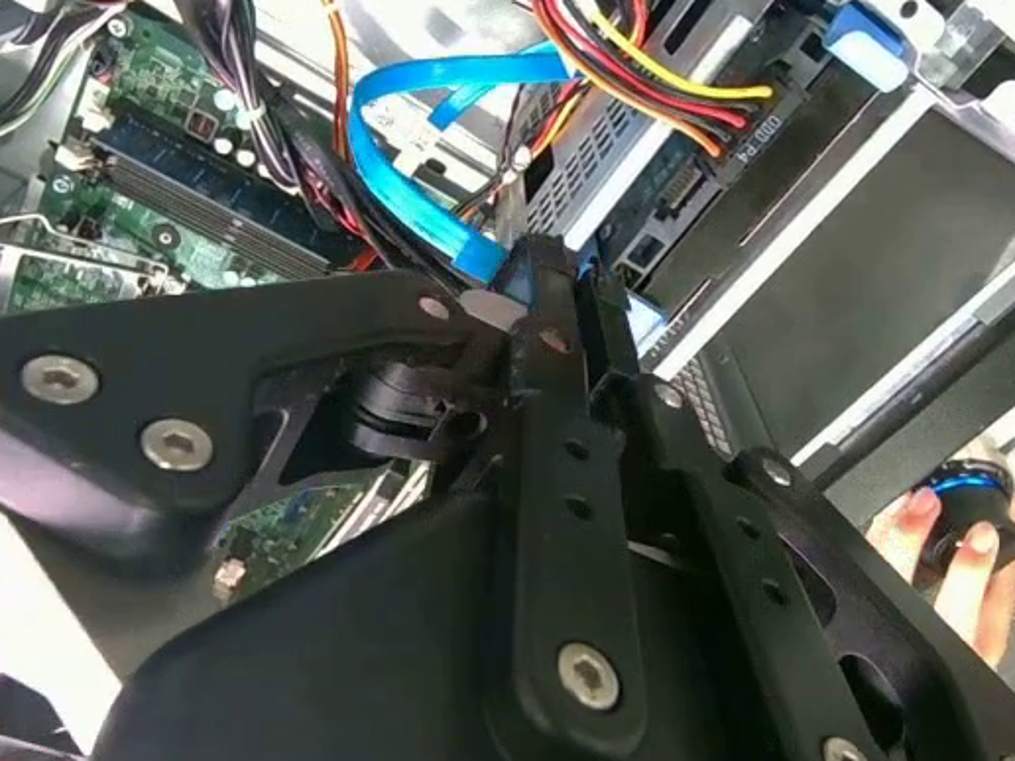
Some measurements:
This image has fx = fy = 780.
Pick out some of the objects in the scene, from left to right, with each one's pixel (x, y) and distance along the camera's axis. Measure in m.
- black RAM module: [154, 166], 0.279 m
- blue plastic latch: [856, 36], 0.144 m

